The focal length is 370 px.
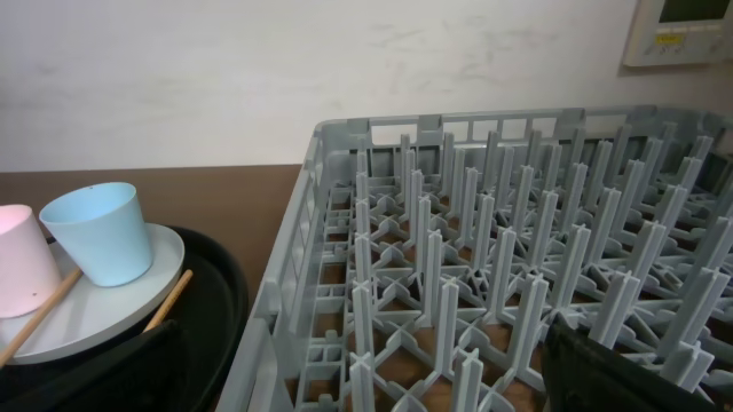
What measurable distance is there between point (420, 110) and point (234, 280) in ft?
1.25

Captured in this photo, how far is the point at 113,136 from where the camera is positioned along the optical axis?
2.070 ft

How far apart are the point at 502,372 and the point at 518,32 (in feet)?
1.51

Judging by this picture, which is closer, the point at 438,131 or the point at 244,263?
the point at 244,263

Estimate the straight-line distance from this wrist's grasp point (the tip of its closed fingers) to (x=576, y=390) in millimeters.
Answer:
49

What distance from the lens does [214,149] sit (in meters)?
0.63

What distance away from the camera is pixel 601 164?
40.7 centimetres

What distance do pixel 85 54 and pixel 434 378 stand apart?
2.186ft

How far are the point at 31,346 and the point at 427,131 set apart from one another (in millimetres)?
452

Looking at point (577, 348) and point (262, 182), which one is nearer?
point (577, 348)

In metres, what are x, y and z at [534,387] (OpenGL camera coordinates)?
(0.116, -0.124, -0.250)

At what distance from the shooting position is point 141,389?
0.253 ft

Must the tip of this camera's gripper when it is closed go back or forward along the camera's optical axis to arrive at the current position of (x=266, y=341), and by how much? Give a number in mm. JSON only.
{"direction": "forward", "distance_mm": 103}

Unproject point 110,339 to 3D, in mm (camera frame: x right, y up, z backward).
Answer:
(-210, -112, -306)

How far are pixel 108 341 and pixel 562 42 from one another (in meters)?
0.64

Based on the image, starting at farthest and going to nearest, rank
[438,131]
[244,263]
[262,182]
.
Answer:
[262,182], [438,131], [244,263]

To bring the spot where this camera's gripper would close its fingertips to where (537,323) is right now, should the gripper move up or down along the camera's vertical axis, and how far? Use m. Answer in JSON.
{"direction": "down", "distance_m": 0.042}

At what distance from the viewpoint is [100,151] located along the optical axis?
0.65m

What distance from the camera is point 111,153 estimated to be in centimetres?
64.8

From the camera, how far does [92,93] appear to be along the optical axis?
0.59m

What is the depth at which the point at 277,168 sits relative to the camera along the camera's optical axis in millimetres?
621

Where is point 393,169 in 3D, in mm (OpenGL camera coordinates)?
(41, 47, -504)

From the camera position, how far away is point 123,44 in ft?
1.82

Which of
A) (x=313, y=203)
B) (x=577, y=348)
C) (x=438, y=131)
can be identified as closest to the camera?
(x=577, y=348)

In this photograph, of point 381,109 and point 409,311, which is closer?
point 409,311

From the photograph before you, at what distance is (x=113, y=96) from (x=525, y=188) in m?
0.63

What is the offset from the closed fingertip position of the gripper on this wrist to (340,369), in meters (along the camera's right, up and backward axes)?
(-0.016, -0.081, -0.167)
